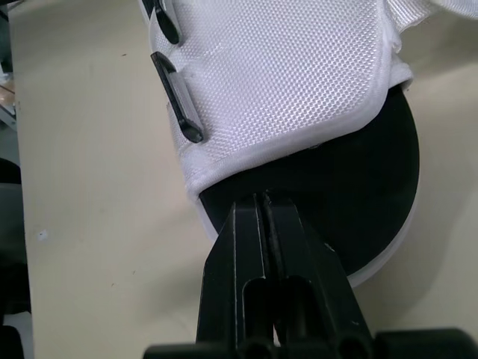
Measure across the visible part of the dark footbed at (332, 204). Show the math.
Real size: about 4.4 cm
Edge pixels: (303, 151), (365, 264)
Apparent size = sqrt((365 - 303)^2 + (264 - 151)^2) = 129 px
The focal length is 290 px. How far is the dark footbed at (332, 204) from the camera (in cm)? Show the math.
Distance from the camera = focal length * real size / apparent size = 290 * 4.4 / 129 = 9.9 cm
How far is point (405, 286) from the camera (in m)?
0.098
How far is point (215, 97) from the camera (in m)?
0.110
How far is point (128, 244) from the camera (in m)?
0.127
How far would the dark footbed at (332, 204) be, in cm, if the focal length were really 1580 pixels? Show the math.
Distance from the camera = focal length * real size / apparent size = 1580 * 4.4 / 129 = 53.9 cm
